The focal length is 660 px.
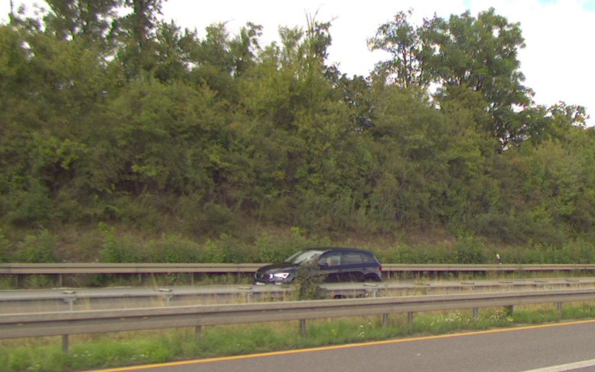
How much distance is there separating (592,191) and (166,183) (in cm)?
3028

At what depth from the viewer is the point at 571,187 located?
4470cm

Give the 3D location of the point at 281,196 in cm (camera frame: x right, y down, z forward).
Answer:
(-68, 48, 3174)

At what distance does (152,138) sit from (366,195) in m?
12.5

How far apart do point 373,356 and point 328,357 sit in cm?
67

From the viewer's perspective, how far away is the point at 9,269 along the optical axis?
2138 cm

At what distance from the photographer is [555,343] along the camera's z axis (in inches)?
429

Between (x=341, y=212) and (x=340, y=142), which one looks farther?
(x=340, y=142)

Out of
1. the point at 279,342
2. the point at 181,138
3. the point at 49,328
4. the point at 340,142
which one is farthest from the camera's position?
the point at 340,142

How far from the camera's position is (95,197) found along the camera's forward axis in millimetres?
25798

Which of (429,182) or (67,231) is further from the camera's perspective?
(429,182)

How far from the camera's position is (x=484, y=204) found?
3993 centimetres

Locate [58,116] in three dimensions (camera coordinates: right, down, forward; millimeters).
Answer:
(-8737, -2383, 25931)

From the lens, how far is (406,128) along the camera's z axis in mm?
37687

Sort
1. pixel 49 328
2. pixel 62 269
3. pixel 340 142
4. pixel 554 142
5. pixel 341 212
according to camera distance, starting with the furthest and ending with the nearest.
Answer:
pixel 554 142 > pixel 340 142 > pixel 341 212 > pixel 62 269 > pixel 49 328

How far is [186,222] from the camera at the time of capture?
2754 centimetres

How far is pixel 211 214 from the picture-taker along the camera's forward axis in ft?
91.4

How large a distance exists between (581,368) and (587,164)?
142 ft

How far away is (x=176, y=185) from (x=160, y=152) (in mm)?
1793

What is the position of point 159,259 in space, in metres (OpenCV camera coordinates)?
(-5.03, 2.65, 24.89)

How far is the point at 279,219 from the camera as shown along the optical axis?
30.8 meters

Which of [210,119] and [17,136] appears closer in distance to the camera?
[17,136]

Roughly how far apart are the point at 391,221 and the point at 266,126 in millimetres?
7869
